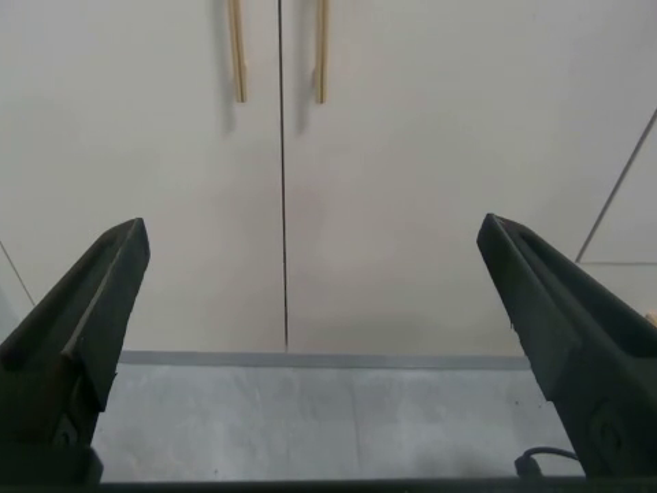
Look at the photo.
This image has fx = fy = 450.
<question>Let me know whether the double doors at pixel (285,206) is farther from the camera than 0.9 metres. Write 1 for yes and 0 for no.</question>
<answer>0</answer>
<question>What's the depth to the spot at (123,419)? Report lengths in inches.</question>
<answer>Around 30.2 inches.</answer>
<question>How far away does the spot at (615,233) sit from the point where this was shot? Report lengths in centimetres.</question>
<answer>Around 63.7 centimetres.</answer>
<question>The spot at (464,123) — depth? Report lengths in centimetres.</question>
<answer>Around 52.2 centimetres.</answer>
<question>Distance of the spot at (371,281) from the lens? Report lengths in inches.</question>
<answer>Around 26.5 inches.</answer>
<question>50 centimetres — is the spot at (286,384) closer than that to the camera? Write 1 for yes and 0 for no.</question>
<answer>0</answer>
